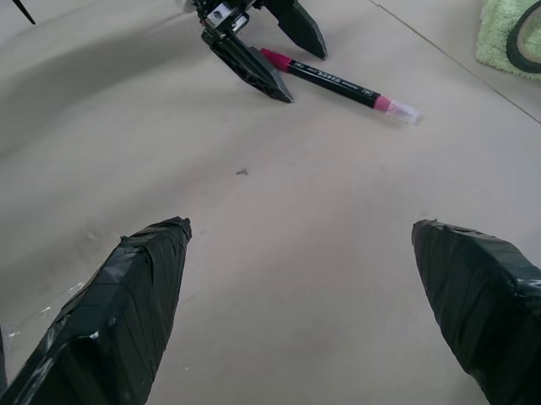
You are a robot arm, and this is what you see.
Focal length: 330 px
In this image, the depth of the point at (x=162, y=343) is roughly 7.7cm.
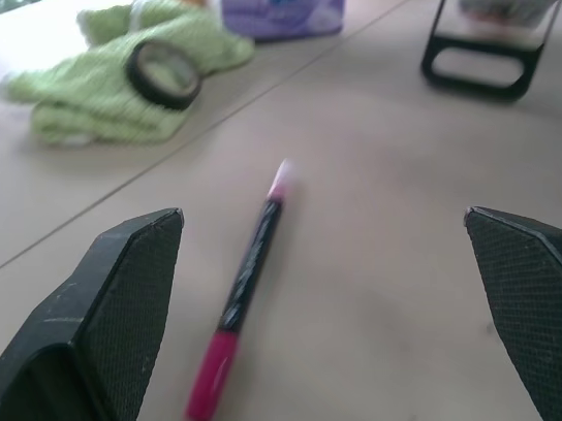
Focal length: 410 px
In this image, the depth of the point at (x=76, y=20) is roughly 32.6cm.
